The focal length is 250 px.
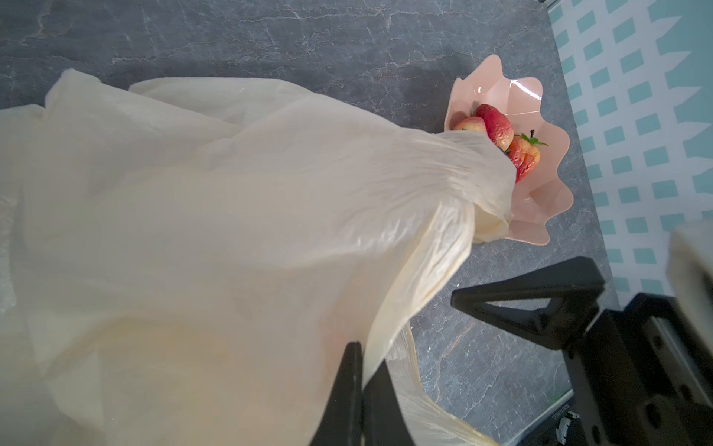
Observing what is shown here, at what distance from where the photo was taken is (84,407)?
182 mm

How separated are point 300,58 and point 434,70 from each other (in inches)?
8.48

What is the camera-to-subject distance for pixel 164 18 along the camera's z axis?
0.830 feet

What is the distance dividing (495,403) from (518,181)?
0.310 meters

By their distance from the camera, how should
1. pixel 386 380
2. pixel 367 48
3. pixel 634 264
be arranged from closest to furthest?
pixel 386 380, pixel 367 48, pixel 634 264

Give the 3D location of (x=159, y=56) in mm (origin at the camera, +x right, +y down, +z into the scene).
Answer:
(-199, -150, 247)

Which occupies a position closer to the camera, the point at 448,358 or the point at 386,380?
the point at 386,380

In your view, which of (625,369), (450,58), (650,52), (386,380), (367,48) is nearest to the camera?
(386,380)

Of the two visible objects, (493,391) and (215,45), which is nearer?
(215,45)

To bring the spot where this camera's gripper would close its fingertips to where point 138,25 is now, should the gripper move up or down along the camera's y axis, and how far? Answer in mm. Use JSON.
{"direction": "up", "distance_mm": 227}

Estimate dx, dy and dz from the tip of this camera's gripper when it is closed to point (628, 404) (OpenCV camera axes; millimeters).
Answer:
(142, 42, 36)

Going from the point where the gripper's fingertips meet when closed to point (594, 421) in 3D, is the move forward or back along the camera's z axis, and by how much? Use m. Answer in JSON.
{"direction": "forward", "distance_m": 0.044}

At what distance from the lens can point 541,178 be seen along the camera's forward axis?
405mm

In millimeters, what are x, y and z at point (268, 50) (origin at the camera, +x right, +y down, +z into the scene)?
(-106, -184, 293)

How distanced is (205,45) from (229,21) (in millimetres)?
40

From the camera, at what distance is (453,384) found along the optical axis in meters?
0.336

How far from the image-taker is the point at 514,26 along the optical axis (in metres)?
0.505

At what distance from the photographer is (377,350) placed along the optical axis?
0.083 m

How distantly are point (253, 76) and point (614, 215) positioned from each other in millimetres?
751

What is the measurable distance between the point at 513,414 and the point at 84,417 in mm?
494

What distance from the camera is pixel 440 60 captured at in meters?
0.406

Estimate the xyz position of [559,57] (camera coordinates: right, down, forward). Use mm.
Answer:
(456, -340, 564)

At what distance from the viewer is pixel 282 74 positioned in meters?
0.296

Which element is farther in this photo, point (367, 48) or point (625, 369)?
point (367, 48)

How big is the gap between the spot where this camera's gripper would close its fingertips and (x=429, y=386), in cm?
28.9

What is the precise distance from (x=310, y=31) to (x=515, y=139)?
0.329 metres

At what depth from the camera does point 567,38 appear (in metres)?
0.586
